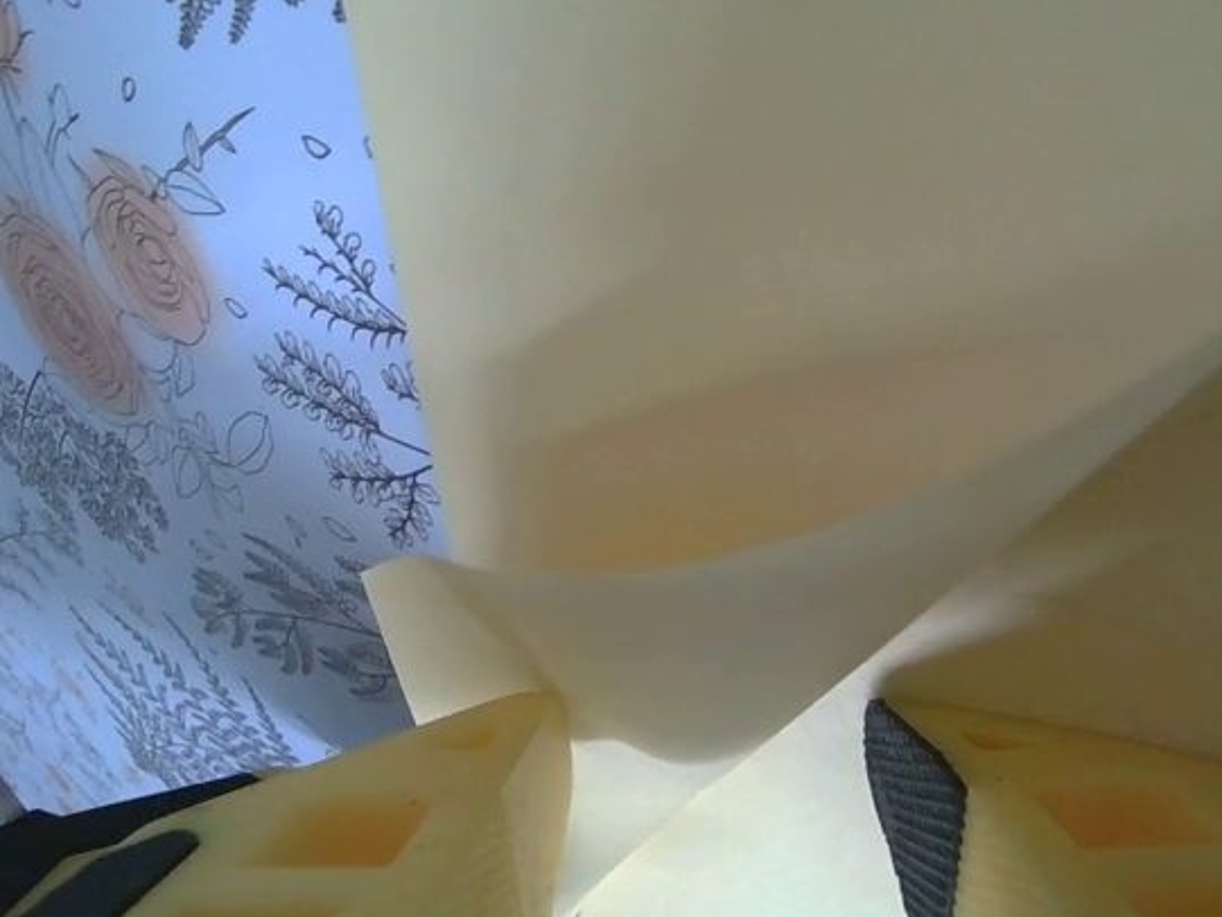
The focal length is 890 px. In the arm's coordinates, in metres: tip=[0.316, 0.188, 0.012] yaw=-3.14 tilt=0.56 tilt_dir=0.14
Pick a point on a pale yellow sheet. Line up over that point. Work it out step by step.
Pale yellow sheet: pixel (904, 190)
Where the gripper would land: (756, 706)
Offset right in the picture ≈ 0.012 m
Offset up in the picture ≈ 0.058 m
Picture right, in the arm's axes = (cos(yaw), sin(yaw)) = (cos(-3.14), sin(-3.14)) = (-1.000, -0.002)
Picture up, in the arm's axes = (-sin(yaw), cos(yaw)) = (0.002, -1.000)
Move = offset right * picture right + offset up * picture up = 0.012 * (-1.000, -0.002) + 0.058 * (0.002, -1.000) = (-0.012, -0.058) m
Goal = tip + move = (0.316, 0.188) + (-0.012, -0.058) = (0.304, 0.130) m
Distance to move = sqrt((-0.012)^2 + (-0.058)^2) = 0.059 m
Lined up already (within 0.02 m)? 0.059 >= 0.02, so no
